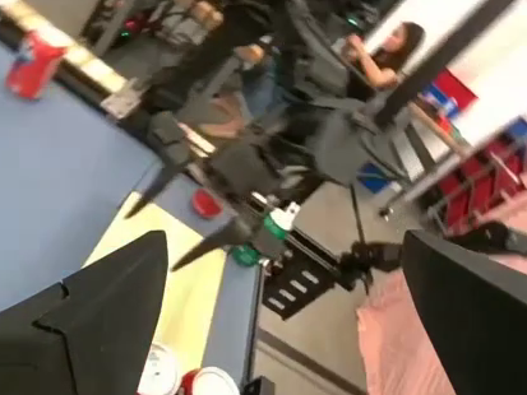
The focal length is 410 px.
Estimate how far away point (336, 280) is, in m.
1.000
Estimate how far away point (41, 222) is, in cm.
58.5
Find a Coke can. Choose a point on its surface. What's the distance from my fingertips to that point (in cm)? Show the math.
Where the fingertips would meet: at (285, 249), depth ≈ 11.0 cm
Coke can: at (208, 384), depth ≈ 37.7 cm
Forward = object depth − fingertip depth = 37.7 − 11.0 = 26.7 cm
Right of the fingertips ≈ -4.6 cm
Down from the fingertips ≈ 17.1 cm
Straight-line distance = √(forward² + right² + down²) = √(26.7² + (-4.6)² + 17.1²) = 32.0 cm
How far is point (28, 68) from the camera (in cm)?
70.7
